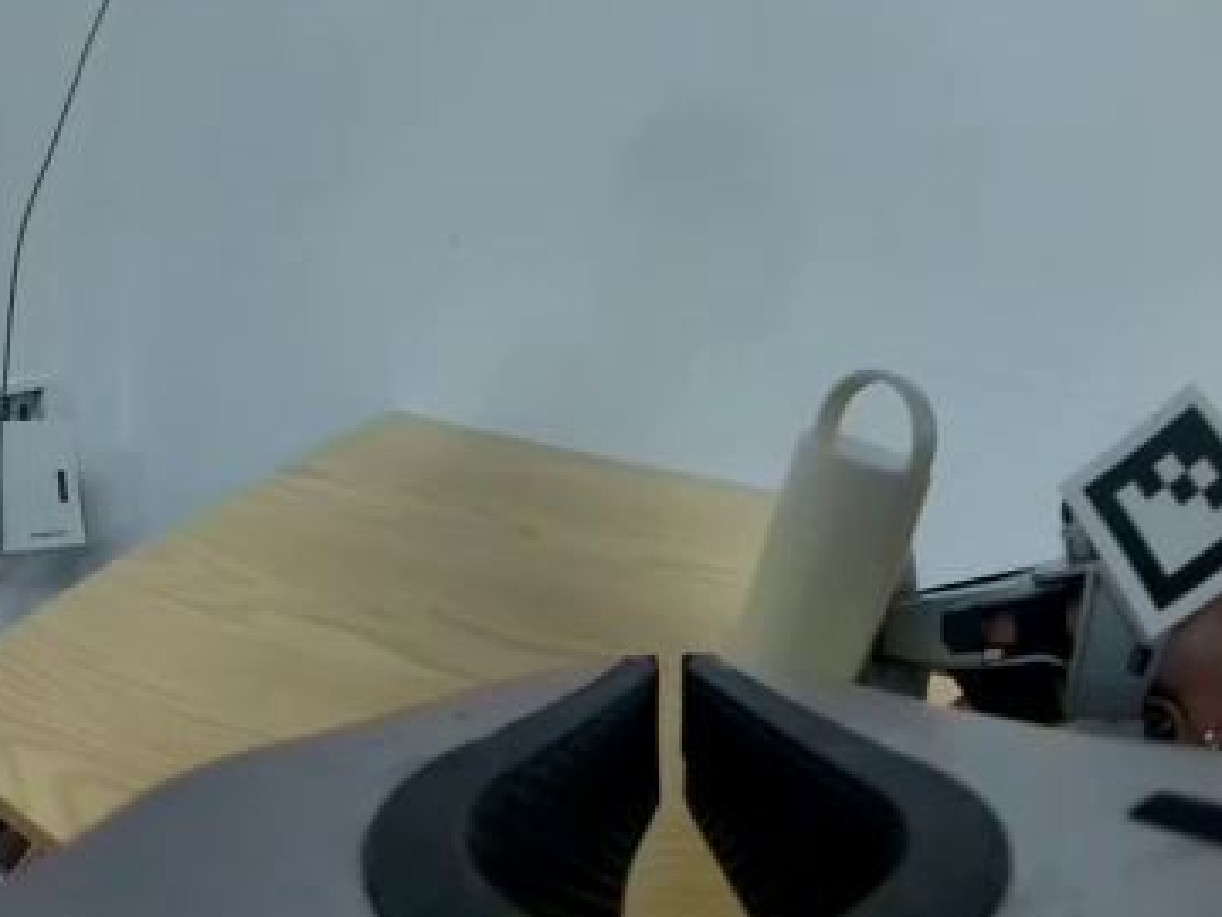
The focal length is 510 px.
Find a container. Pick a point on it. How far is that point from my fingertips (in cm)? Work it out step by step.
Where the fingertips would meet: at (697, 629), depth ≈ 11.0 cm
Container: at (843, 551), depth ≈ 18.4 cm
Ahead = object depth - fingertip depth = 18.4 - 11.0 = 7.4 cm
Right of the fingertips ≈ 6.1 cm
Down from the fingertips ≈ 0.7 cm
Straight-line distance = √(ahead² + right² + down²) = √(7.4² + 6.1² + 0.7²) = 9.6 cm
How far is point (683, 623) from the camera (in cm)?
35.9
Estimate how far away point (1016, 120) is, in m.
0.63
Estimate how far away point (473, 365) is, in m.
0.66
